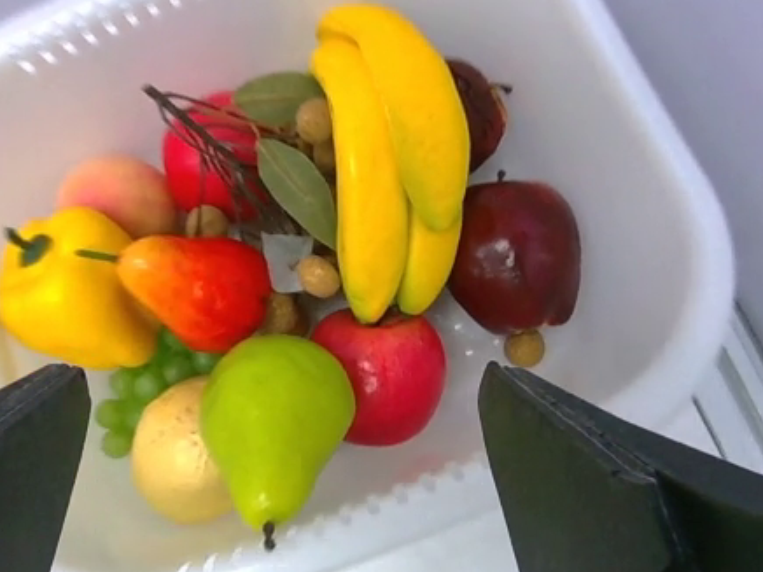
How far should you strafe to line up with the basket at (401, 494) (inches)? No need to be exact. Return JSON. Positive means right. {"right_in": 2}
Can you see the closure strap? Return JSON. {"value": false}
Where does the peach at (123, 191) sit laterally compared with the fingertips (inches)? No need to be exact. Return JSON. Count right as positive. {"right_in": -3}
